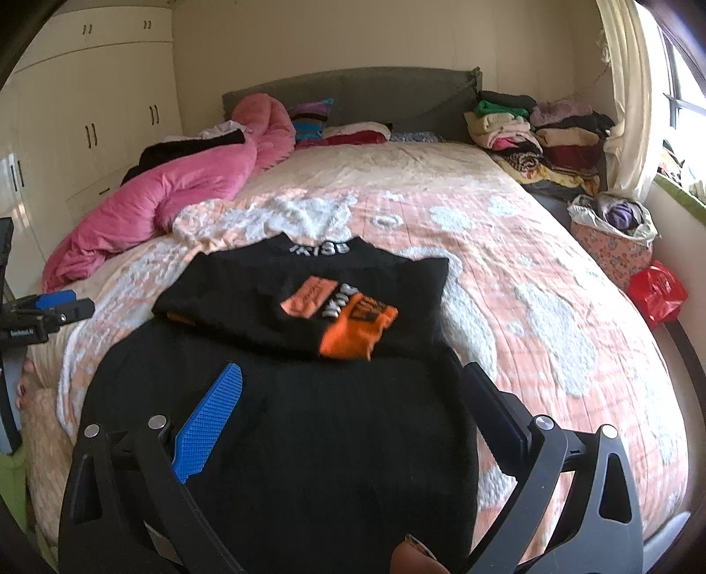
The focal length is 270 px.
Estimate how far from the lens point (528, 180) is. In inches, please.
47.4 inches
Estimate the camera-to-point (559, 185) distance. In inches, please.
44.9 inches
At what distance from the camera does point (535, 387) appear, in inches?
7.8 inches
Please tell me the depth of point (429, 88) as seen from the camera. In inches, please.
59.7 inches
